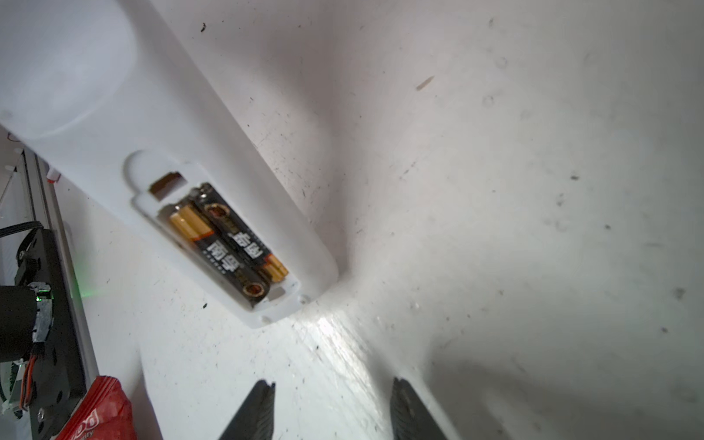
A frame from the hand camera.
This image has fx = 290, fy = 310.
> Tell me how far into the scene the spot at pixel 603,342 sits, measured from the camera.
9.2 centimeters
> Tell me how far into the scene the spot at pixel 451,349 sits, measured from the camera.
10.9 centimeters
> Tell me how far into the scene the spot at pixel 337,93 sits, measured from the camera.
15.3 centimeters
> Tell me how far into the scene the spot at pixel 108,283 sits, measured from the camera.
23.1 centimeters
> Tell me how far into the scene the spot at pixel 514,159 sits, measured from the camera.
11.0 centimeters
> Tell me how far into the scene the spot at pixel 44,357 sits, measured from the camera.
23.6 centimeters
